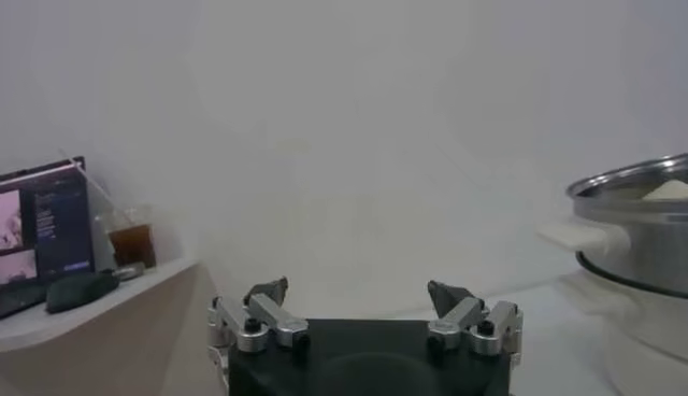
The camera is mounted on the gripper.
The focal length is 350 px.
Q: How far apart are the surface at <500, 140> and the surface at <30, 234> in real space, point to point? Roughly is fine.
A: around 97 centimetres
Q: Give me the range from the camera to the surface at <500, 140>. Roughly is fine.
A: around 66 centimetres
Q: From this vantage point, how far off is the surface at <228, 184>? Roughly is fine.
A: around 73 centimetres
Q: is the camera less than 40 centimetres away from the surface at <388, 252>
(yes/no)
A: no
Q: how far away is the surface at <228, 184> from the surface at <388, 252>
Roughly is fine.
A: around 36 centimetres
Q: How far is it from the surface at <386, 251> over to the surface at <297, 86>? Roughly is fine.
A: around 37 centimetres
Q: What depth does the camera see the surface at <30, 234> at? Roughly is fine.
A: around 73 centimetres
